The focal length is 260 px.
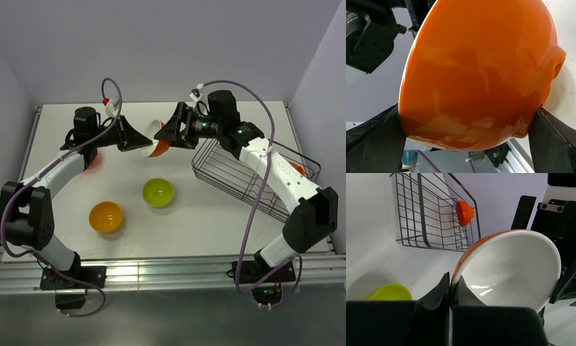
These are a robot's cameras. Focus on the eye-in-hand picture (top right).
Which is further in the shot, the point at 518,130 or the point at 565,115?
the point at 565,115

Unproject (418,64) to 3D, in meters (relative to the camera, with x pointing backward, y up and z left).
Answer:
(-0.107, 0.009, 0.017)

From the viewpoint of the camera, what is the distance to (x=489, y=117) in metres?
0.118

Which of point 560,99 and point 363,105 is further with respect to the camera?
point 363,105

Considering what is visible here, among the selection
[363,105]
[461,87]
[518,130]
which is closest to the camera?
[461,87]

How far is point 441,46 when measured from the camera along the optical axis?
4.15 inches

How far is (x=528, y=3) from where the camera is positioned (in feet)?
0.397

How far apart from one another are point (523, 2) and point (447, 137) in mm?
72

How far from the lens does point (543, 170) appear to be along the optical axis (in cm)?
11.5

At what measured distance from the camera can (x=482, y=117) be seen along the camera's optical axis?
11.7 cm

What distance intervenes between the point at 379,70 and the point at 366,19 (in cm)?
51.6

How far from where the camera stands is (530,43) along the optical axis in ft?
0.381

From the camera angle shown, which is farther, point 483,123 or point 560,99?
point 560,99

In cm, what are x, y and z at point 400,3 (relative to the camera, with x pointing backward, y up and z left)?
(-25.5, 8.1, 5.8)

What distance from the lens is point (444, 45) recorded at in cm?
10.6

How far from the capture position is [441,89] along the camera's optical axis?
0.109 meters

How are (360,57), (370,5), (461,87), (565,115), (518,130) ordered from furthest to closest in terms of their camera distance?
(565,115)
(360,57)
(370,5)
(518,130)
(461,87)

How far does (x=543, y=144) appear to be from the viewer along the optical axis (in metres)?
0.115

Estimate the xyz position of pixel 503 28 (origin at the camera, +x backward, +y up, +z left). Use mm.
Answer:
(-110, 25, -18)

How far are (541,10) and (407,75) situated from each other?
0.235 ft

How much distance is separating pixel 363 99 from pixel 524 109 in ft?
2.486

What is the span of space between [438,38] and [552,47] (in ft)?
0.192
